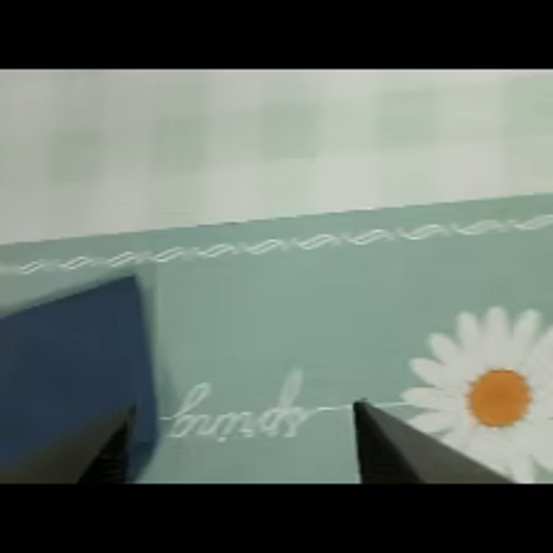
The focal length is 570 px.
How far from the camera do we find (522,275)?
37.8cm

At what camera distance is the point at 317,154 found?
406 millimetres

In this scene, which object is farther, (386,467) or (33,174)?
(33,174)

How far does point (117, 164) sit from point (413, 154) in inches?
8.55

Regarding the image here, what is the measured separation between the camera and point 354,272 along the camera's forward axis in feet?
1.30

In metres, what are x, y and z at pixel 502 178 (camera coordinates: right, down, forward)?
(0.177, -0.087, 0.383)

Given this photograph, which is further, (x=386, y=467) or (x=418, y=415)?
(x=418, y=415)

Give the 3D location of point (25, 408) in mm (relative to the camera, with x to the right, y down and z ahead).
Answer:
(-161, 76, 425)

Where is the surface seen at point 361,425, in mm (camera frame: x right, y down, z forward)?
(40, 39, 186)

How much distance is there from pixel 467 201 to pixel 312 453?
204 mm

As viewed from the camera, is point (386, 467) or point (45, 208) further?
point (45, 208)

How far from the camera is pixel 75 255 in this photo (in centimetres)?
43.2

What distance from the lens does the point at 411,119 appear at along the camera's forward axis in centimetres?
39.5

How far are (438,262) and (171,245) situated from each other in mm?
190

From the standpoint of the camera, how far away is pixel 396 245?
0.39m

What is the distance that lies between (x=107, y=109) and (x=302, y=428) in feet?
0.92

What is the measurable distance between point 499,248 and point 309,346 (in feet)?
0.47

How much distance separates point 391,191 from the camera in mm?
396

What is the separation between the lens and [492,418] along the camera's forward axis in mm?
377

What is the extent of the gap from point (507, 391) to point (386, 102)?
215mm

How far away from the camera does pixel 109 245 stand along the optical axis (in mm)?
428
